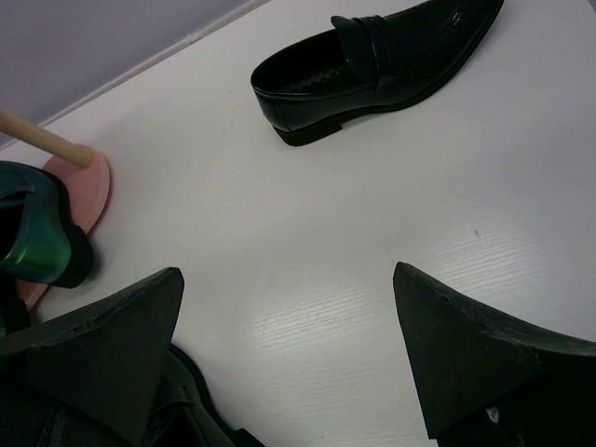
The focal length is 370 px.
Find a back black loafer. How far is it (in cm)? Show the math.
Location: (375, 64)
Edges: (260, 102), (496, 16)
Size in pixels = √((496 − 260)² + (102 − 16)²) = 251 px
Actual size ≈ 28.7 cm
Depth = focal length × actual size / size in pixels = 370 × 28.7 / 251 = 42.3 cm
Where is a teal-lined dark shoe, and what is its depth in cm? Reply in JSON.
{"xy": [44, 249], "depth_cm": 48.6}
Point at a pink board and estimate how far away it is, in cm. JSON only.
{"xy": [88, 183], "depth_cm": 59.3}
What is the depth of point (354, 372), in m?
0.389
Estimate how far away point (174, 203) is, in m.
0.546
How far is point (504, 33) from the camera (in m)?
0.425
